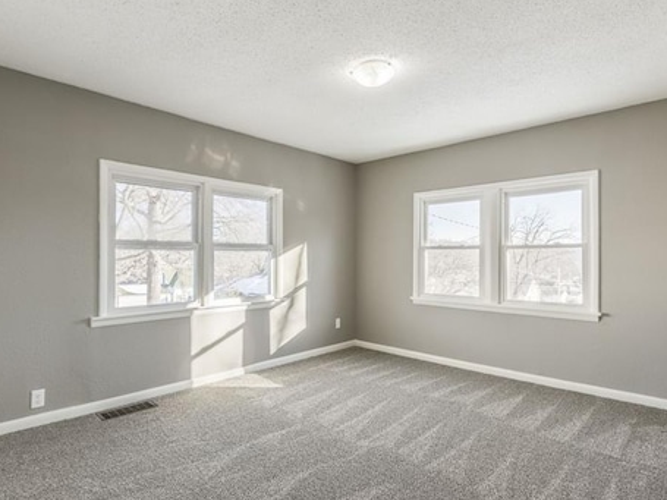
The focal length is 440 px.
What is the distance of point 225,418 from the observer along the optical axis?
3.33 m

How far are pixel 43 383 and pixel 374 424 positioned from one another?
2438mm

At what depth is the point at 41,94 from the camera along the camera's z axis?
3.17 meters

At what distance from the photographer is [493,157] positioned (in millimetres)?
4686

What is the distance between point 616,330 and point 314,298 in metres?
3.07

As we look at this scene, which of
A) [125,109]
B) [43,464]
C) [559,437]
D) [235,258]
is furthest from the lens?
[235,258]

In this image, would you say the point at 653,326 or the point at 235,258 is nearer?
the point at 653,326

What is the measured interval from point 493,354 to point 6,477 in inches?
163

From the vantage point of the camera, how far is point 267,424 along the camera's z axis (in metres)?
3.23

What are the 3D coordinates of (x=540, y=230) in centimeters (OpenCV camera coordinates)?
(202, -18, 441)

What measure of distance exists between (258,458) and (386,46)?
266 centimetres

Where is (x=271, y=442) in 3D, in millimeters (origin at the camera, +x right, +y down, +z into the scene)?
(-417, 1290, 2931)

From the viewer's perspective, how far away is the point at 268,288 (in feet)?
16.0

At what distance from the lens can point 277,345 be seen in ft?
16.2

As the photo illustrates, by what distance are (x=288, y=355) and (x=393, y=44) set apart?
3.50 metres

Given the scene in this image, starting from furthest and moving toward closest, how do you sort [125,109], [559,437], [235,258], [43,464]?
[235,258]
[125,109]
[559,437]
[43,464]

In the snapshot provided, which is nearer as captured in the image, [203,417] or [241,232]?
[203,417]

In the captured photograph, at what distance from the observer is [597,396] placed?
3.94m

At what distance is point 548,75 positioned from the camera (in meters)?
3.19

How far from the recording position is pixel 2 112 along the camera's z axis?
2.98 m

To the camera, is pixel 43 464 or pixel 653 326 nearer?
pixel 43 464

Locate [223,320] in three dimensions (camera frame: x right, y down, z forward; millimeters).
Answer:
(-1102, 705, 4362)

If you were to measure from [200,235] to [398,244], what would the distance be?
8.11 ft
